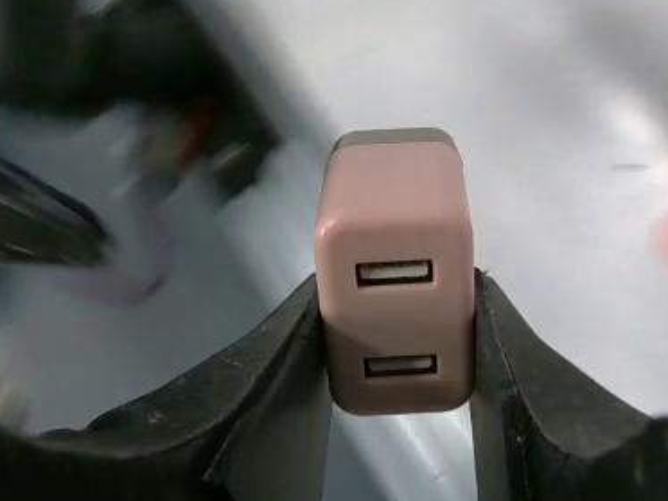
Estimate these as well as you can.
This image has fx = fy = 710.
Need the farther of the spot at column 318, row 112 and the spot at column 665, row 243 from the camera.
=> The spot at column 318, row 112 is the farther one.
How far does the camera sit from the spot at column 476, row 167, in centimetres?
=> Its depth is about 31.7cm.
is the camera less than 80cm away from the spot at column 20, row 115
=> Yes
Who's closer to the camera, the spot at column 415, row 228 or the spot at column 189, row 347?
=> The spot at column 415, row 228 is the nearer one.
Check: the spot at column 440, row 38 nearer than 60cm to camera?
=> Yes
